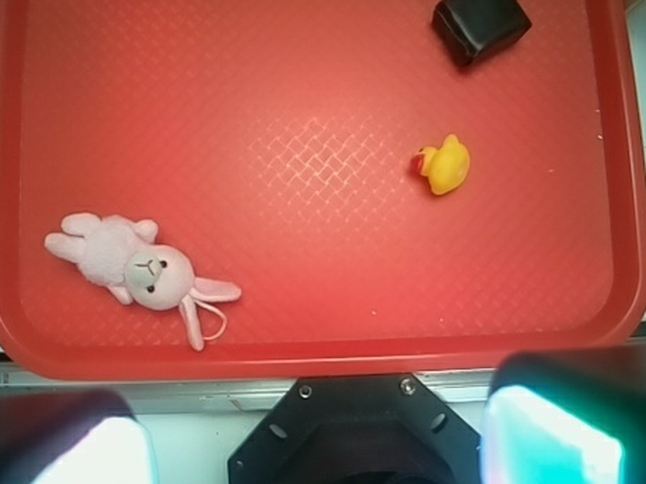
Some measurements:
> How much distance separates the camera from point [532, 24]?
About 30.3 cm from the camera.
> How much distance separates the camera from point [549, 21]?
About 30.4 cm from the camera.
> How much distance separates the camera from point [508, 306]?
About 28.6 cm from the camera.
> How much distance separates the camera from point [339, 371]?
About 27.0 cm from the camera.
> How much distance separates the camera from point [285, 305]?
About 28.4 cm from the camera.
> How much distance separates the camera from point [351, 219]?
About 28.9 cm from the camera.
